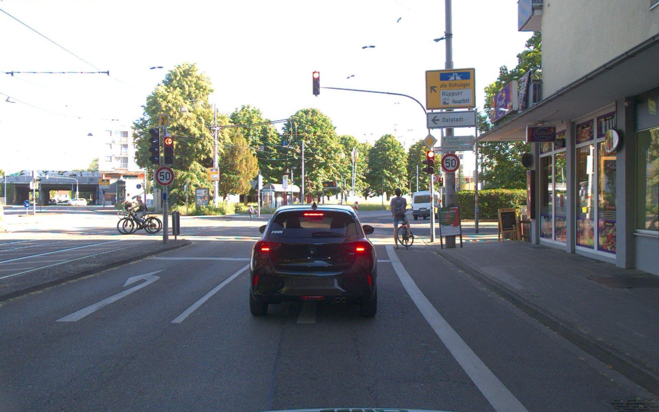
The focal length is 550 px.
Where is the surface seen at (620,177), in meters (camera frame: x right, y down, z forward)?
(5.66, -0.47, 10.97)

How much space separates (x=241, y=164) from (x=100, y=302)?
5488 centimetres

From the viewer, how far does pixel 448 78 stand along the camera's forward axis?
17.5 m

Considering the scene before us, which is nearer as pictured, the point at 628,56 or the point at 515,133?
the point at 628,56

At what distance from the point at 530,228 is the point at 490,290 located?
9472mm

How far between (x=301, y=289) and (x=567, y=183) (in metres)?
9.66

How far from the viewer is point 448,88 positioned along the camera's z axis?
57.4 ft

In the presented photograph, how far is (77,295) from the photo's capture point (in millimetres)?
8874

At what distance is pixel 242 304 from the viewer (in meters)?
8.18

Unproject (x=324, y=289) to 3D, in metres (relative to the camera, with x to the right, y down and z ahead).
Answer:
(-0.12, 1.02, 6.84)

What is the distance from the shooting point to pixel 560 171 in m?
15.3

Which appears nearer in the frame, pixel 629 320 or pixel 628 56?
pixel 629 320

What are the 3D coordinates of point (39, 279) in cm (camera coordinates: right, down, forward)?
(-508, 127, 954)

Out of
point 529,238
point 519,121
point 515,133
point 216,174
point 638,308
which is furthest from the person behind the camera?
point 216,174

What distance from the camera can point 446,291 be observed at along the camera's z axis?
370 inches

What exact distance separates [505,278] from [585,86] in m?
3.50

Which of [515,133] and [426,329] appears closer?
[426,329]

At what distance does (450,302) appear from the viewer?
8408mm

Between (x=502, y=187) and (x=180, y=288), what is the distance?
36966 mm

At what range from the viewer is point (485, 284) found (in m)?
10.3

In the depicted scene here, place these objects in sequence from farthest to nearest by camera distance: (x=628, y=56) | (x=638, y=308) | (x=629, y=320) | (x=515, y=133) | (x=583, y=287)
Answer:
(x=515, y=133), (x=583, y=287), (x=628, y=56), (x=638, y=308), (x=629, y=320)

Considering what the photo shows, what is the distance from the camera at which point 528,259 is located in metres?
12.8

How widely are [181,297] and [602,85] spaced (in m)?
7.87
